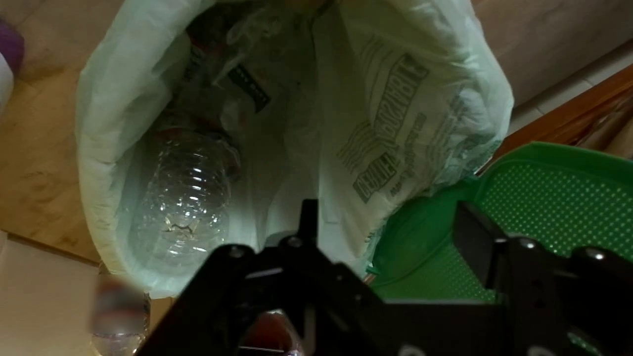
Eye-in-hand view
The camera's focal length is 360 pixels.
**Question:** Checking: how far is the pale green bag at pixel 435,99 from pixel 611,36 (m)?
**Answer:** approximately 0.491 metres

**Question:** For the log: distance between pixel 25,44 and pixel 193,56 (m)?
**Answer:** approximately 0.163 metres

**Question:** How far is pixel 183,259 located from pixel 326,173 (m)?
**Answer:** approximately 0.122 metres

